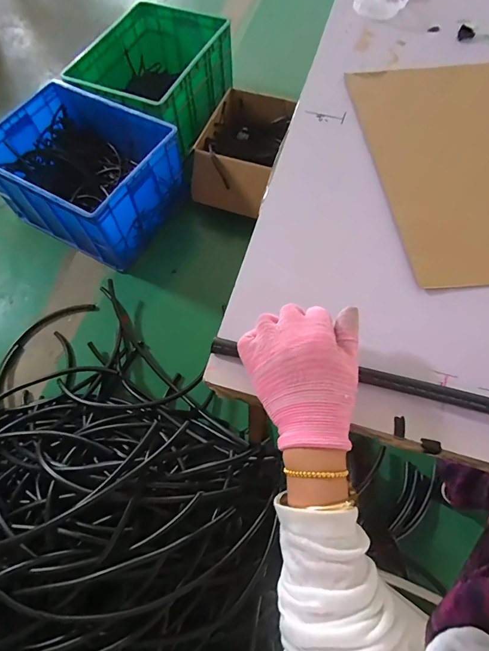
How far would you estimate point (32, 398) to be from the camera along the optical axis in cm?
100.9

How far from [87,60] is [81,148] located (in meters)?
0.33

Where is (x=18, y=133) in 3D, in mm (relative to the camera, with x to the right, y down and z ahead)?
(-731, -620, 1217)

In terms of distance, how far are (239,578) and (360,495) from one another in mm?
339

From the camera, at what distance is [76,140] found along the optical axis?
1.29 meters

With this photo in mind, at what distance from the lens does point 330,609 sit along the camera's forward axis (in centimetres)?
25.8

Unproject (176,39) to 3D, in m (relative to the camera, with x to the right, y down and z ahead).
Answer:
(-0.270, -1.137, 1.509)

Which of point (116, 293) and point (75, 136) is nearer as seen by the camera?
point (116, 293)

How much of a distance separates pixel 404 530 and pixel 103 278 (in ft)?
3.53

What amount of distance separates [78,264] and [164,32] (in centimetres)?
102.4

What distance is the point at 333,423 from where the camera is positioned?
0.30m

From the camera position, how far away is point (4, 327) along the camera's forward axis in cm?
113.2

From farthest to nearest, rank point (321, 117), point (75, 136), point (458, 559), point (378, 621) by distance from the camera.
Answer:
1. point (75, 136)
2. point (458, 559)
3. point (321, 117)
4. point (378, 621)

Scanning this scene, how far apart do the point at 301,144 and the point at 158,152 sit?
757 mm

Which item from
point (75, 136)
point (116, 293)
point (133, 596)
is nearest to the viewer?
point (133, 596)

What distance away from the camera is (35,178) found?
1.27 m

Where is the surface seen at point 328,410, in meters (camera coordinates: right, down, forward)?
(0.067, 0.068, 0.300)

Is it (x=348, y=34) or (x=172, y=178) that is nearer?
(x=348, y=34)

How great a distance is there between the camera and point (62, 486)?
2.395 ft

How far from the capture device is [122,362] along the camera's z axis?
1.05 meters

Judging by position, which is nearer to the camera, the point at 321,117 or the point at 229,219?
the point at 321,117

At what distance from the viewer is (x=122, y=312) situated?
1117mm

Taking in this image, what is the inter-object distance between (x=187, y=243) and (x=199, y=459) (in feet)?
2.43
